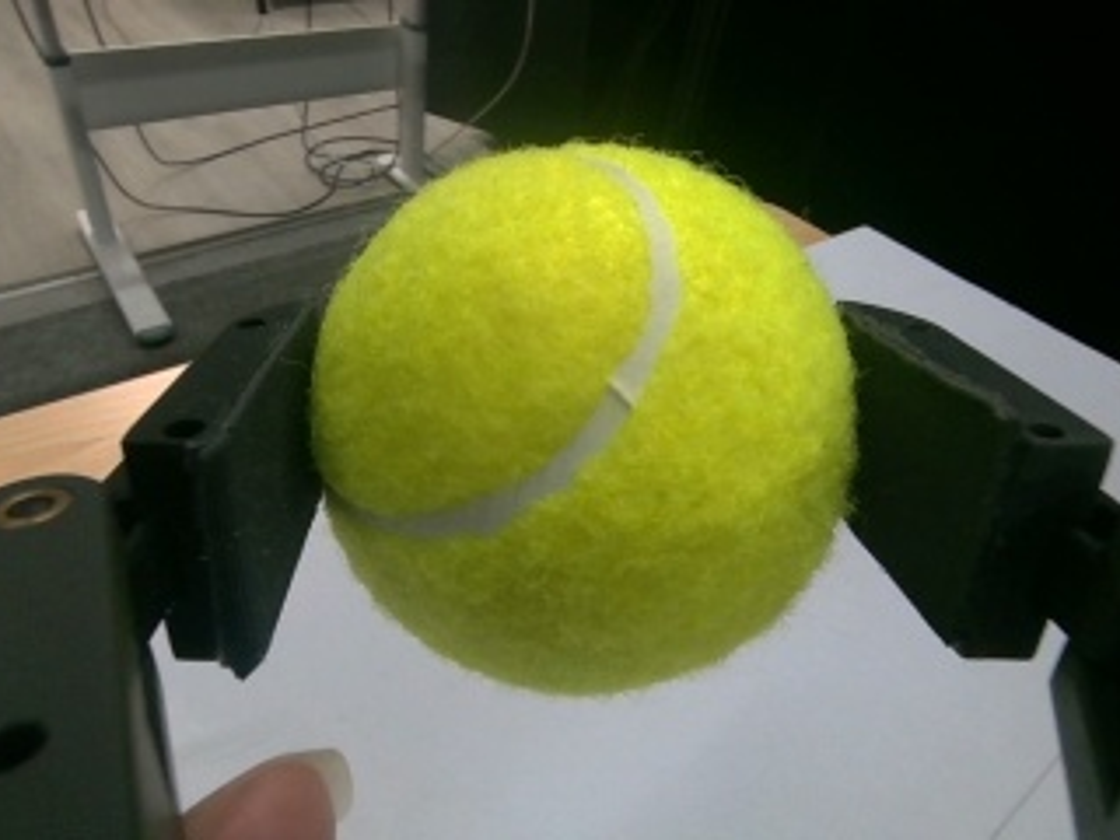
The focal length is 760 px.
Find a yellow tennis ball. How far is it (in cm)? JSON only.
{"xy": [586, 411], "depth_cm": 7.9}
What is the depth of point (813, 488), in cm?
8.7
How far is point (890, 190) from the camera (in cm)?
131.0
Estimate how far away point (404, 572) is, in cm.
9.1
